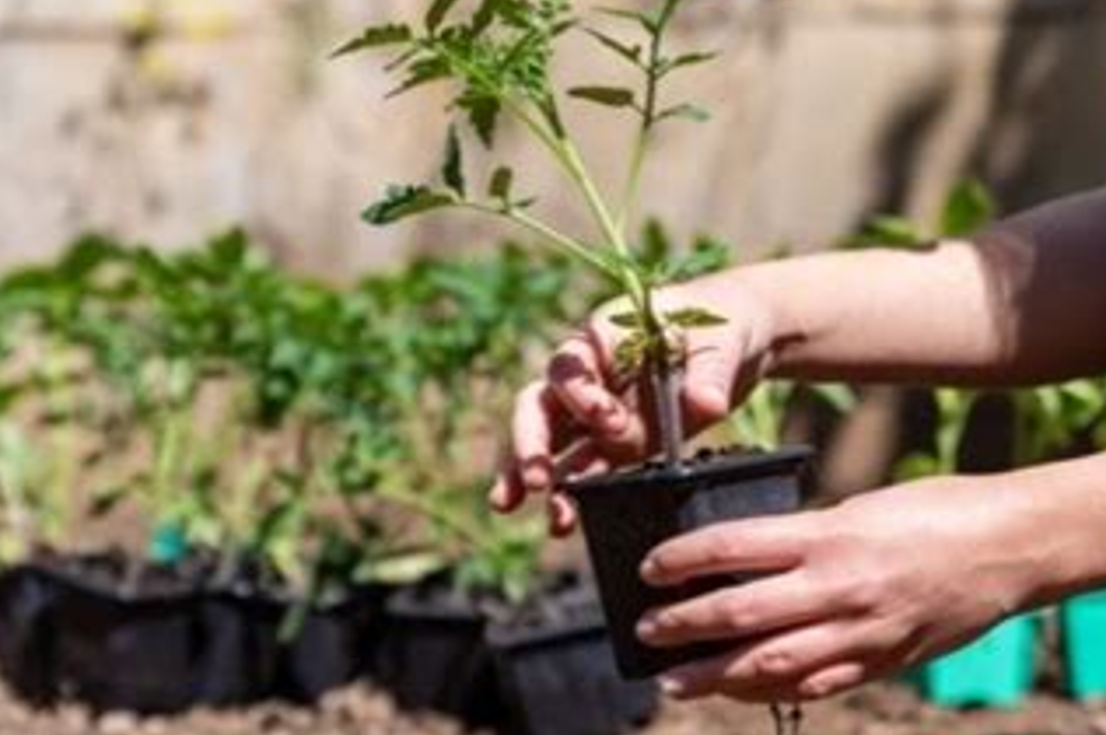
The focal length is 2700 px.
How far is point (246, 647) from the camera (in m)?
3.068
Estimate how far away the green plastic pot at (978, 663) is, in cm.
300.8
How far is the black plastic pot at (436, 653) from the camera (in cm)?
300.0
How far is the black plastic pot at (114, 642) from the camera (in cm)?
305.3
